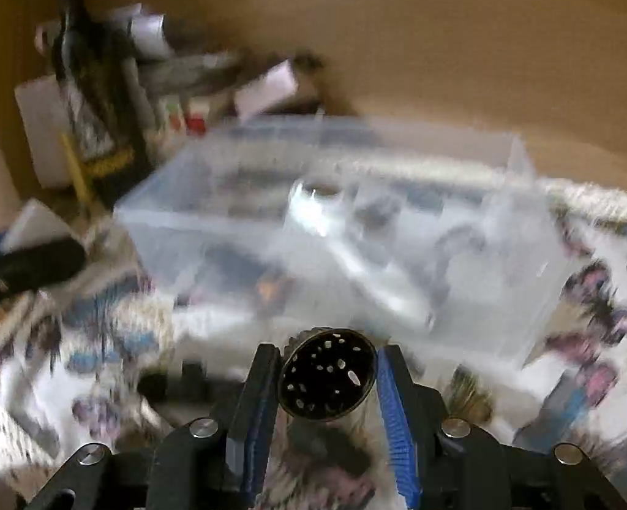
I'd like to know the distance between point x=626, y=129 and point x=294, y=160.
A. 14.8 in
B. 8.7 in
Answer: A
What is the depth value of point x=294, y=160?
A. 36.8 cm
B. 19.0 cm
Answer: A
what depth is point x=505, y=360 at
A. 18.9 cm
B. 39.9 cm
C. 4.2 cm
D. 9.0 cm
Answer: A
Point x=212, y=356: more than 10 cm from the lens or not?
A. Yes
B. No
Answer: A
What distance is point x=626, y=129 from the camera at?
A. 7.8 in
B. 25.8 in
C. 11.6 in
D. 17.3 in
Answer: C
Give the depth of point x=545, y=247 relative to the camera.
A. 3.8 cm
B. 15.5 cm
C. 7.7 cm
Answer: B
